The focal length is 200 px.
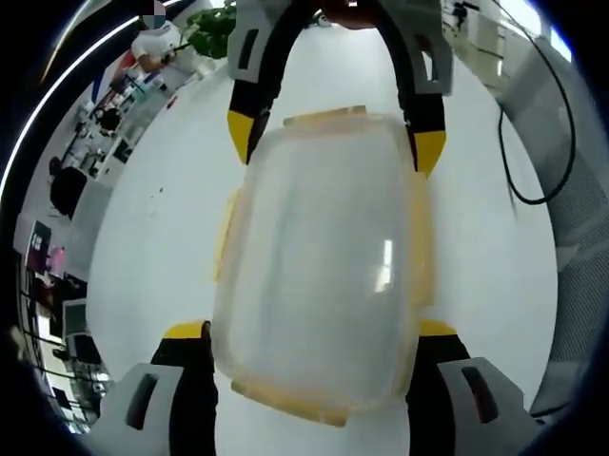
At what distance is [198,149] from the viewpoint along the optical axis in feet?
1.00

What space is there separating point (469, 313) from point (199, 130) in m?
0.50

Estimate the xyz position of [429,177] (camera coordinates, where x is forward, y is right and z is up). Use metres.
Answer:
(0.160, 0.112, 0.048)

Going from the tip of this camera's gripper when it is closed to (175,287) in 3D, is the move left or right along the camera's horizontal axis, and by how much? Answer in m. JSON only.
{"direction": "left", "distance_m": 0.168}

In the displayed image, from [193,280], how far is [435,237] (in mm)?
250

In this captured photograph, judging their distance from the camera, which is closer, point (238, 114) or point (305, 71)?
point (238, 114)

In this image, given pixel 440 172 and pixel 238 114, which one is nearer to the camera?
pixel 238 114

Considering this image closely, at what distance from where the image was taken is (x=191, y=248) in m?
0.22

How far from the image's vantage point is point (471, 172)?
14.7 cm

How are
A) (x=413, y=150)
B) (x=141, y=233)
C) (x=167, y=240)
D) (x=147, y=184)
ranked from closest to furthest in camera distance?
1. (x=413, y=150)
2. (x=167, y=240)
3. (x=141, y=233)
4. (x=147, y=184)

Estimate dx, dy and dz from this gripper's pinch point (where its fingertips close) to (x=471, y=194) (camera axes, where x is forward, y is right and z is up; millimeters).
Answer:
(17, 153, 83)

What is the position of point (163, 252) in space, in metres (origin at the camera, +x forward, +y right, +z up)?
(0.240, -0.216, -0.034)

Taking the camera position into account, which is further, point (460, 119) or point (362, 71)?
point (362, 71)

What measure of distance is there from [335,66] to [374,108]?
173mm

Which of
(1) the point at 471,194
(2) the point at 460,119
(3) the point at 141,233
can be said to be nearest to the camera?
(1) the point at 471,194

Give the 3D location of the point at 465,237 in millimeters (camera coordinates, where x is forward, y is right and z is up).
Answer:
(133, 131, -7)

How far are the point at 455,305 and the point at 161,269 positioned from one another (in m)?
0.34

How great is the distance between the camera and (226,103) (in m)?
0.35

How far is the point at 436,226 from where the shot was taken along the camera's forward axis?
0.14 metres

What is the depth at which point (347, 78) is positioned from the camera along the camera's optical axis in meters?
0.26

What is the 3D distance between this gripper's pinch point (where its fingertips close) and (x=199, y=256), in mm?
155

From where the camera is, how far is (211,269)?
0.20 meters

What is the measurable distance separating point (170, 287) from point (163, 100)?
2582mm

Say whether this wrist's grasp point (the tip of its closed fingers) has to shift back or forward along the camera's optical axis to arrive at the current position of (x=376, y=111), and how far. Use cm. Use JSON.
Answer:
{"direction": "forward", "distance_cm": 8.5}

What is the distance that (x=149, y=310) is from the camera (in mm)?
213

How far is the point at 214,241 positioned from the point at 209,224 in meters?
0.03

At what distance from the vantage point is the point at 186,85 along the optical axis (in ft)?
2.26
